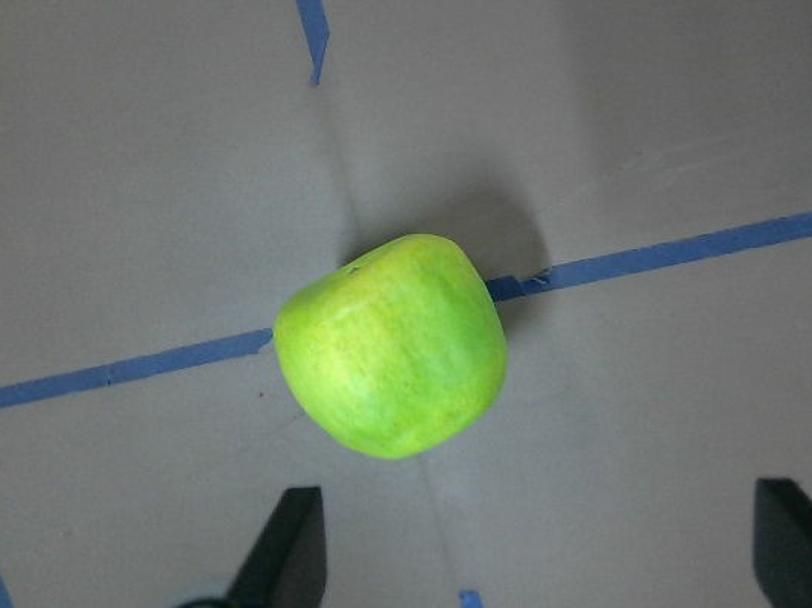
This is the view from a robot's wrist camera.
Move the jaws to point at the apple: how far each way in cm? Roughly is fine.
4 centimeters left / 2 centimeters up.
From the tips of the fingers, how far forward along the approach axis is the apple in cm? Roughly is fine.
Roughly 8 centimeters.
